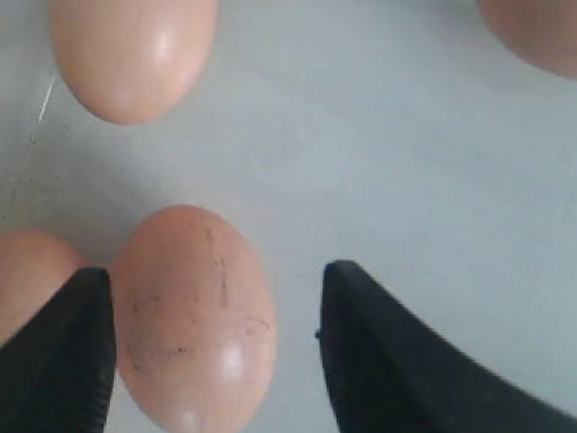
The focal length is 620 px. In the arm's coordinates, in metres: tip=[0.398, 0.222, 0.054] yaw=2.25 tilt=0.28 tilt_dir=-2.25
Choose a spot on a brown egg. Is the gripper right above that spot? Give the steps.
Brown egg: pixel (194, 310)
Where the gripper would land: (219, 265)
Error right in the picture ≈ -0.005 m
Error up in the picture ≈ -0.010 m
Picture right, in the arm's axes = (cos(yaw), sin(yaw)) = (cos(2.25), sin(2.25)) = (-0.628, 0.778)
Picture up, in the arm's axes = (-sin(yaw), cos(yaw)) = (-0.778, -0.628)
Move = error right × picture right + error up × picture up = -0.005 × (-0.628, 0.778) + (-0.010) × (-0.778, -0.628) = (0.011, 0.002) m
Target = tip + move = (0.398, 0.222) + (0.011, 0.002) = (0.409, 0.224) m
Length of the move = √(0.011² + 0.002²) = 0.011 m
Lined up (within 0.02 m)? 0.011 < 0.02, so yes
